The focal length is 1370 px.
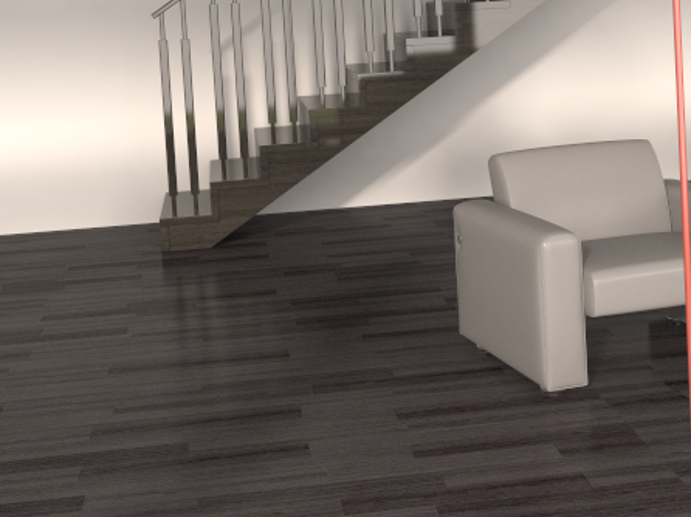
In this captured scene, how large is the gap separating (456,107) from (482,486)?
4.96 meters

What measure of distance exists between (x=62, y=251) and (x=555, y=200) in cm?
354

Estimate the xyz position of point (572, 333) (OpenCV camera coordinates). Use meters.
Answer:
(0.73, 0.24, 4.43)

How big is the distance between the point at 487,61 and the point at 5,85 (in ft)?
9.52

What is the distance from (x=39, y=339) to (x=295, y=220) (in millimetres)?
2665

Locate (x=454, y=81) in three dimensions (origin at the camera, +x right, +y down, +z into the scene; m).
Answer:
(0.68, -1.09, 8.45)

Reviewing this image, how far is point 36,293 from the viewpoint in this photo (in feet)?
21.8

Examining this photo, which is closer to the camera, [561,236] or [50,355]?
[561,236]

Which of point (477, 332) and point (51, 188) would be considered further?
point (51, 188)

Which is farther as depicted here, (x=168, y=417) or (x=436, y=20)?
(x=436, y=20)

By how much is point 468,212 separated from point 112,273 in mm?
2595

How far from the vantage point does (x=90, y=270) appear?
23.3ft

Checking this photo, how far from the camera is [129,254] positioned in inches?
294

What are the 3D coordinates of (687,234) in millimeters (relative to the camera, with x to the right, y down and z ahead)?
(748, -50, 2987)

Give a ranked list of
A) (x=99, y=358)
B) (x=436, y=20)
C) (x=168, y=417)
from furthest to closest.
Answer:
(x=436, y=20), (x=99, y=358), (x=168, y=417)

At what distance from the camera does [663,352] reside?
4.91 m

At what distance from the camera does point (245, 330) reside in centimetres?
566

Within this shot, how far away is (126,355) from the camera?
5.41m

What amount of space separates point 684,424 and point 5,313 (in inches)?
130

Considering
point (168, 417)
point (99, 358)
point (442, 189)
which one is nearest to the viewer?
point (168, 417)

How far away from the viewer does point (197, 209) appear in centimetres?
747

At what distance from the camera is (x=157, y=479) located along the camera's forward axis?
4041 mm

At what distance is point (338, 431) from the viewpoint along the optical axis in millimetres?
4332
